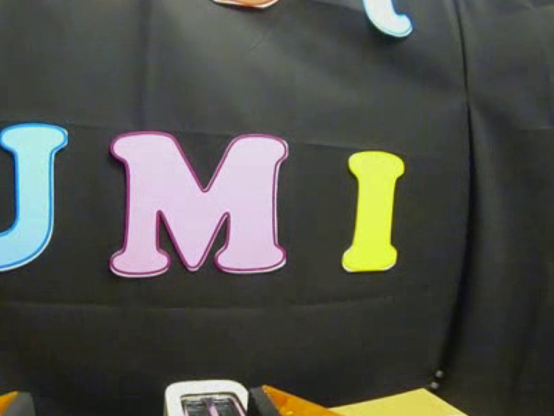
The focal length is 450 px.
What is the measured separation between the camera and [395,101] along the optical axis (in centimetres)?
106.1

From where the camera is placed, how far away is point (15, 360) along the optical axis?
0.71 meters

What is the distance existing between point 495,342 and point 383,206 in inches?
20.97

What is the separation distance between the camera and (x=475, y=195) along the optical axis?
115.0cm

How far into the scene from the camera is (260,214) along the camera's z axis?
912 millimetres

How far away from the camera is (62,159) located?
0.75 meters

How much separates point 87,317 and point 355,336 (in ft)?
1.99

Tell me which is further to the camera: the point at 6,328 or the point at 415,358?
the point at 415,358

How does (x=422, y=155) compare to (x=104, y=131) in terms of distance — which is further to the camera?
(x=422, y=155)

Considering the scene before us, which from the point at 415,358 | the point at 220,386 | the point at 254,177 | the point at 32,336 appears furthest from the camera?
the point at 415,358

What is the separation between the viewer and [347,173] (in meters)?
1.00

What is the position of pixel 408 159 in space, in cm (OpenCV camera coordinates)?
(33.5, -13.0, 107.2)

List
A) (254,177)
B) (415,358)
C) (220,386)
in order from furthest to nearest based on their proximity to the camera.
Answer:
(415,358), (254,177), (220,386)

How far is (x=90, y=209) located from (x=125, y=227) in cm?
7.7

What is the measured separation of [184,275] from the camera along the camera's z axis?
0.85m

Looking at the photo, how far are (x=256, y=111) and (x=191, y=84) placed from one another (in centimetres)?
15.0

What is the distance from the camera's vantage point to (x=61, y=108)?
0.75 m

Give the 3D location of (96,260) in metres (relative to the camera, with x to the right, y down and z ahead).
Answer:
(-0.337, 0.116, 0.777)

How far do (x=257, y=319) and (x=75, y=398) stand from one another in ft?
1.39

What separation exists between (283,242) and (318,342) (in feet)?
0.89

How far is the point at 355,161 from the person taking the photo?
1.01 metres

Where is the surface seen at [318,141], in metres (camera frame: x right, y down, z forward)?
(0.096, -0.163, 0.972)

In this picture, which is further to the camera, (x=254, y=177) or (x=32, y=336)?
(x=254, y=177)
